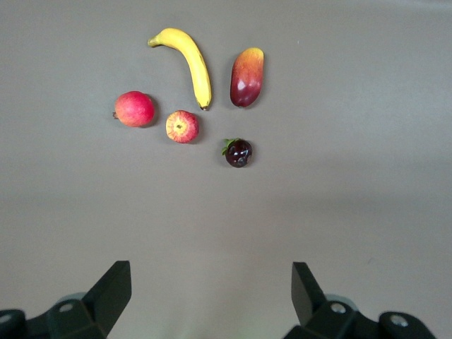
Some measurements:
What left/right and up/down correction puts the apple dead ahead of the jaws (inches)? left by 3.4, up by 4.8
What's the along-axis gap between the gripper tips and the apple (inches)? 16.0
